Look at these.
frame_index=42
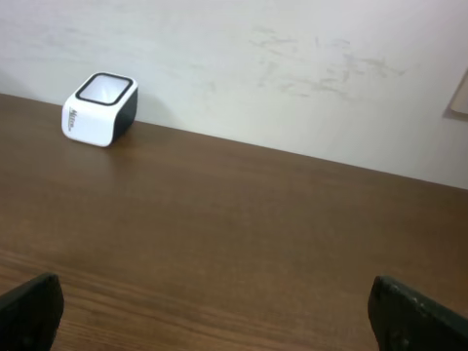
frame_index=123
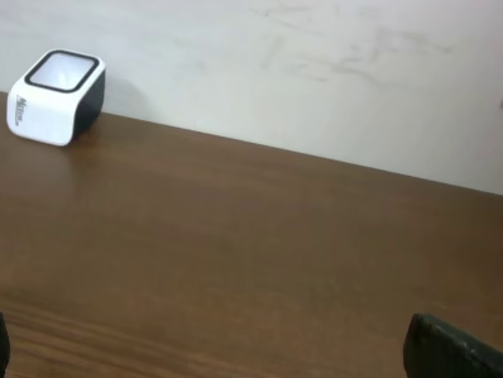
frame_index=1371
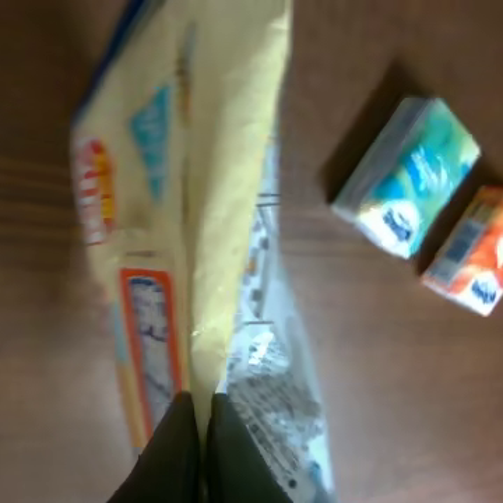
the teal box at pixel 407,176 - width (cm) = 5
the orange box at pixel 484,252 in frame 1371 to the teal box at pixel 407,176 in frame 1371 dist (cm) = 10
